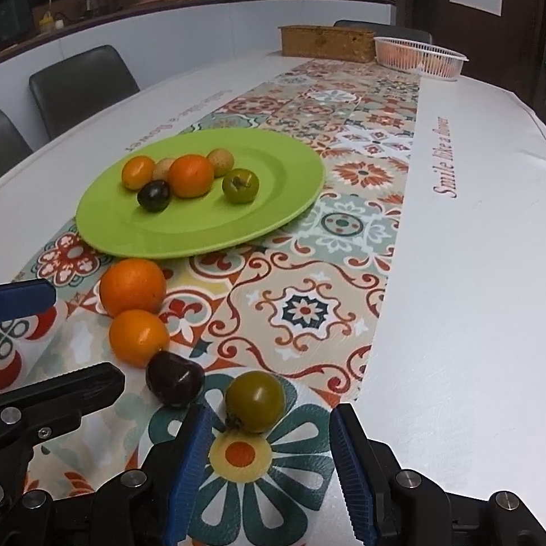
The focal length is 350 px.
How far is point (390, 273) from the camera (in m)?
0.22
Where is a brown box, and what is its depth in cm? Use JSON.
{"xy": [300, 41], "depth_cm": 73.5}
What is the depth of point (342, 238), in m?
0.24
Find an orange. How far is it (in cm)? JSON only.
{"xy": [138, 334], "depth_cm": 16.7}
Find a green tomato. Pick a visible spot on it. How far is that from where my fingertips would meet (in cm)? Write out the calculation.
Where the fingertips would meet: pixel (273, 414), depth ~ 12.9 cm
Green tomato: pixel (254, 397), depth ~ 14.5 cm
Ahead = object depth - fingertip depth = 14.5 - 12.9 = 1.6 cm
Right of the fingertips ~ -0.8 cm
Down from the fingertips ~ -0.3 cm
Straight-line distance = sqrt(ahead**2 + right**2 + down**2) = sqrt(1.6**2 + (-0.8)**2 + (-0.3)**2) = 1.8 cm
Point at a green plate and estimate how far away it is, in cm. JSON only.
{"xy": [113, 221], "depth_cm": 25.6}
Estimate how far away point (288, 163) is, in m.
0.29
